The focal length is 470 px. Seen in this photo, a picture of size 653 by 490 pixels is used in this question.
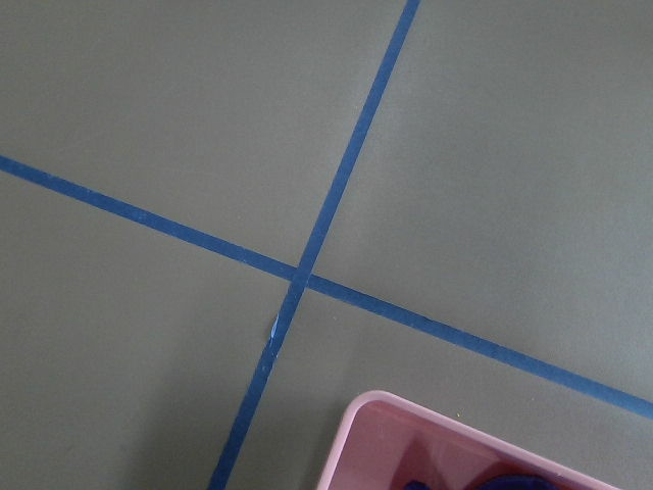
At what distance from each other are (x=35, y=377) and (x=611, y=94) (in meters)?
0.46

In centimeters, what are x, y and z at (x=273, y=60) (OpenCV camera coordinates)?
(-4.1, -14.1, 36.3)

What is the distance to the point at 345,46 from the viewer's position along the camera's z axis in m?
0.37

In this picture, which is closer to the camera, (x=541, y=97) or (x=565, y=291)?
(x=565, y=291)

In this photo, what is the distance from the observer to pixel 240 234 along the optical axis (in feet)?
1.07

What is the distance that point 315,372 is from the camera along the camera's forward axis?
0.31 m

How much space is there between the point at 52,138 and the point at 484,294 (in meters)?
0.33

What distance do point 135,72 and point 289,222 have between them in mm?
166

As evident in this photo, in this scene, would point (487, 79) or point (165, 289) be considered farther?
point (487, 79)

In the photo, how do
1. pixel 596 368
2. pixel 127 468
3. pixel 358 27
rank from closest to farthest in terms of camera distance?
pixel 127 468
pixel 596 368
pixel 358 27

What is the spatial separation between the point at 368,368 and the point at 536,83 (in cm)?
25.4

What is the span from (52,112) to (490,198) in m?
0.33

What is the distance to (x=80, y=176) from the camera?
1.095ft

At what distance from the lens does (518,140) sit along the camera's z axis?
354 millimetres

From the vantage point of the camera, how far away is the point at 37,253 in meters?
0.32

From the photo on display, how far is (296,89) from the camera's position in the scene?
0.36 meters

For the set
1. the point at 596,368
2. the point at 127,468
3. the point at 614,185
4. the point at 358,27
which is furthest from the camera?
the point at 358,27

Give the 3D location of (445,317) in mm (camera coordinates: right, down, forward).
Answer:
(79, 50, 318)

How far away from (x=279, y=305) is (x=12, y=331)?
0.17 meters

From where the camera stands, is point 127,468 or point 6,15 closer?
point 127,468

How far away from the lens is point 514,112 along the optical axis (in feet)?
1.18

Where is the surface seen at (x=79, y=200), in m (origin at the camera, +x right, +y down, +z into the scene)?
(-0.174, -0.030, 0.329)

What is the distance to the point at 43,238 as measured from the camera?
1.054ft
